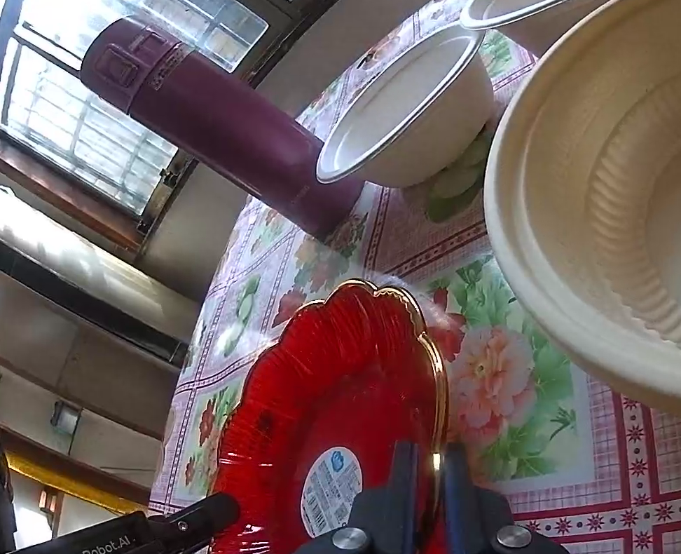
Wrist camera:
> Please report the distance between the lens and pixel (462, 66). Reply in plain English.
From the viewpoint of this photo, pixel (462, 66) is 17.5cm away.
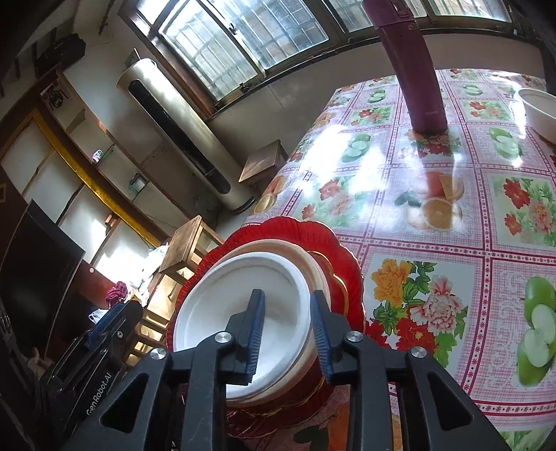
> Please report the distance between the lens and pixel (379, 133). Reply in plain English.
From the viewpoint of this photo, pixel (379, 133) is 31.9cm away.
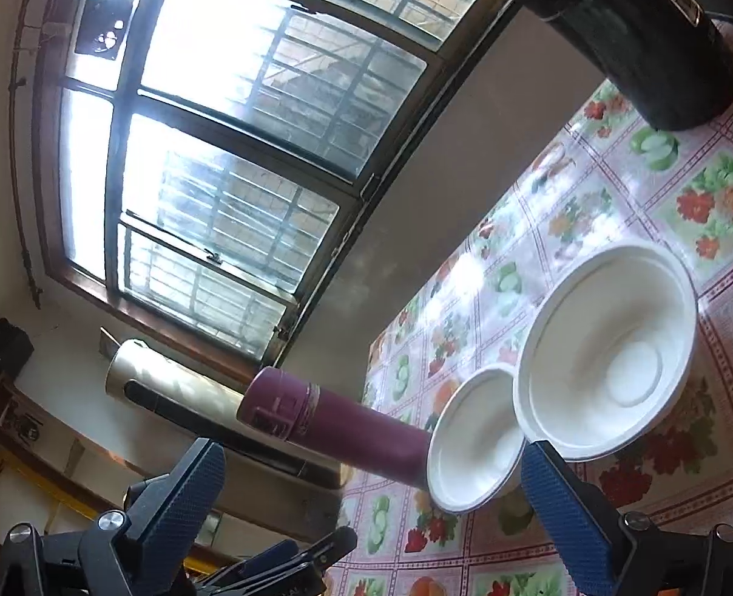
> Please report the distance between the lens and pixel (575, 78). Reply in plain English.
From the viewpoint of this photo, pixel (575, 78) is 84.0cm away.
